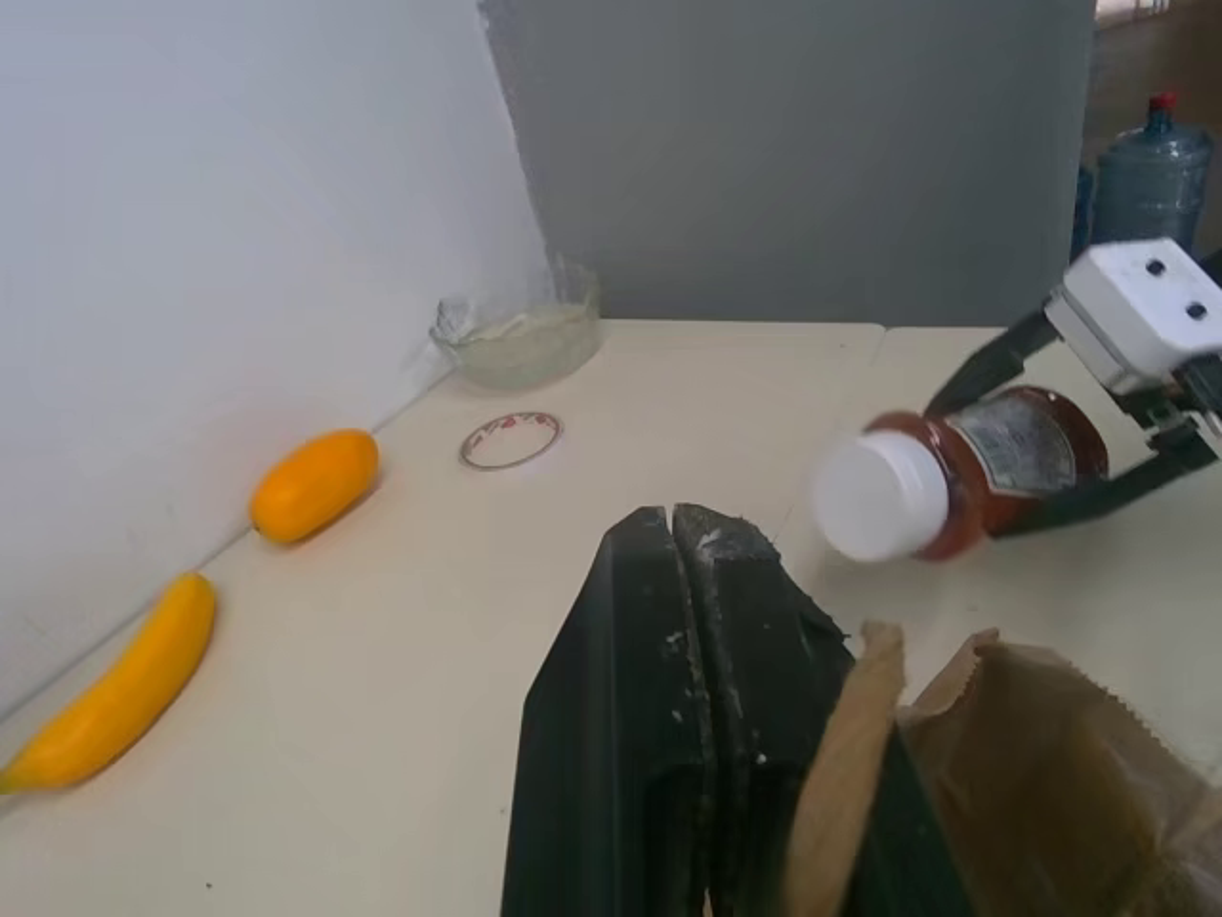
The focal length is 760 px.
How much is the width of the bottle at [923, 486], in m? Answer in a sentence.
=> The estimated width of the bottle at [923, 486] is 0.053 m.
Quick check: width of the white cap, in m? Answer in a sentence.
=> The real-world width of the white cap is close to 0.051 m.
